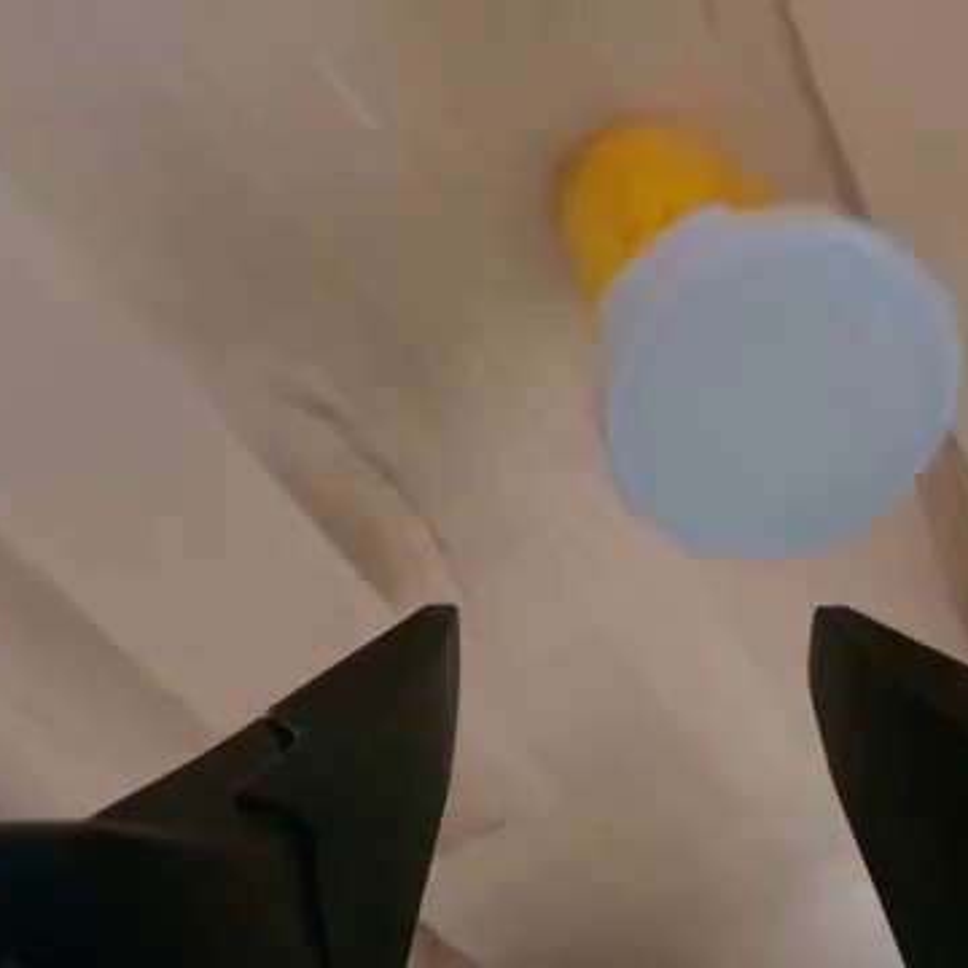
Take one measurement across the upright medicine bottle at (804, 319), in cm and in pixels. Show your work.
True size ≈ 2.3 cm
Edge pixels: (606, 362), (943, 290)
Apparent size = √((943 − 606)² + (362 − 290)²) = 345 px
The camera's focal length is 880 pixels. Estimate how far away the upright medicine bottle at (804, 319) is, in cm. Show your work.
Distance = focal length × true size / apparent size = 880 × 2.3 / 345 = 5.9 cm
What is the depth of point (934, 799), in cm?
7.8
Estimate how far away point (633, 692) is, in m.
0.158
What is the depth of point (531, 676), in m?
0.155
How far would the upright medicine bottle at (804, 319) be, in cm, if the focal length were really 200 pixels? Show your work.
Distance = focal length × true size / apparent size = 200 × 2.3 / 345 = 1.3 cm
